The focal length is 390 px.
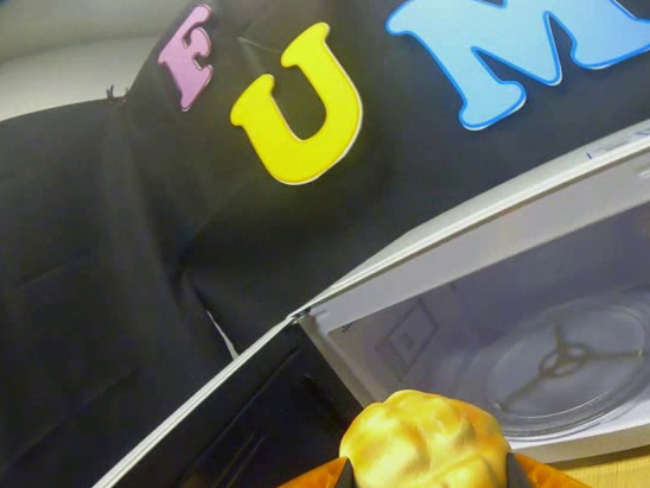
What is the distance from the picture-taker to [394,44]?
1.772 ft

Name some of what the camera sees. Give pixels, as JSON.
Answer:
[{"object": "glass turntable", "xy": [571, 360]}, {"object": "open microwave door", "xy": [185, 473]}]

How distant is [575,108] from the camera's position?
402 mm

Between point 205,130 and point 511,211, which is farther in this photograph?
point 205,130

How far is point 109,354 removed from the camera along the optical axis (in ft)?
2.60

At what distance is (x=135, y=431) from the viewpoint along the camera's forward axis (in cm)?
72.4

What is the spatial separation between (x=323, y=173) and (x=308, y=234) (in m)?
0.14

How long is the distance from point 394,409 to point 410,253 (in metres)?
0.10

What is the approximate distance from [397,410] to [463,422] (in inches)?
1.00

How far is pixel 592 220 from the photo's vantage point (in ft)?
0.49

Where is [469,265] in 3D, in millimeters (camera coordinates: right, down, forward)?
(74, 12, 190)

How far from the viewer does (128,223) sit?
99.9 centimetres

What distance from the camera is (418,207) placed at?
0.59m

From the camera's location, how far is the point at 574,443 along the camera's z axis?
0.660 ft

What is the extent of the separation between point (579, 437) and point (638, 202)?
0.20 m

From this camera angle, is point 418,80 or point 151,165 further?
point 151,165

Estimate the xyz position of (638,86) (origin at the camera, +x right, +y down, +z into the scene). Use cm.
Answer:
(36.3, -26.0, 33.6)

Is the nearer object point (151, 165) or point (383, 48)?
point (383, 48)
